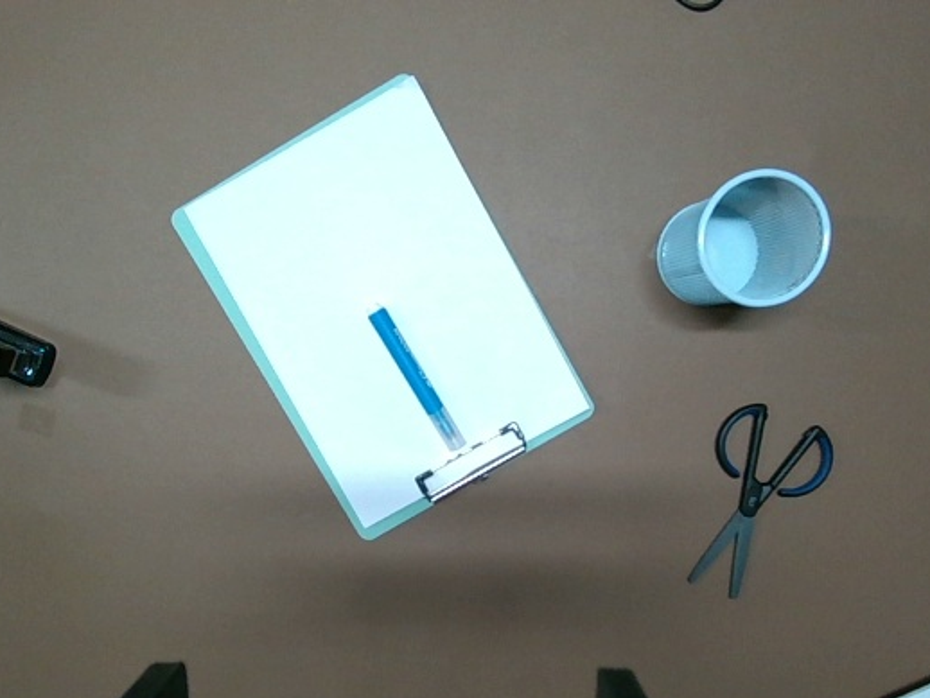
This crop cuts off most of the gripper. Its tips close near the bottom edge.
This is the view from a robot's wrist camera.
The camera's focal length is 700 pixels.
[request] the move, not forward, that aims the claw at the blue marker seen at <381, 322> (inches)? Use a full sentence.
[reply] The offset is 1.4 in to the left and 4.0 in up.
[request] What is the forward (approach-axis) distance from the jaw tips to the blue marker seen at <381, 322> (inches)? Tell me briefly.
[reply] Roughly 16.0 in.
